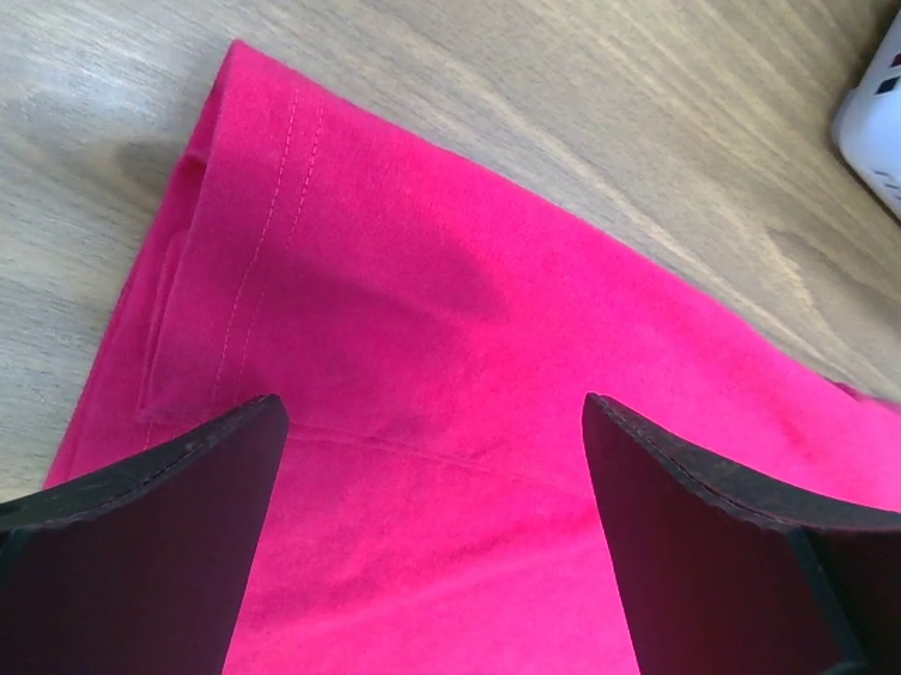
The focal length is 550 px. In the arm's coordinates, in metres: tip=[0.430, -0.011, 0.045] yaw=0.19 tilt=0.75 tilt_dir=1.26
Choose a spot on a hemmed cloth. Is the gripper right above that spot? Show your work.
Hemmed cloth: at (424, 353)
Spot straight below the gripper: (404, 381)
Gap right in the image ≈ 0.006 m
Gap up in the image ≈ 0.009 m
Image right, in the arm's axes = (cos(yaw), sin(yaw)) = (cos(0.19), sin(0.19)) = (0.982, 0.189)
Image up, in the arm's axes = (-sin(yaw), cos(yaw)) = (-0.189, 0.982)
Move = gap right × image right + gap up × image up = 0.006 × (0.982, 0.189) + 0.009 × (-0.189, 0.982) = (0.004, 0.010) m
New position = tip + move = (0.430, -0.011) + (0.004, 0.010) = (0.434, -0.001) m
Length of the move = √(0.004² + 0.010²) = 0.011 m
Lined up (within 0.02 m)? 0.011 < 0.02, so yes
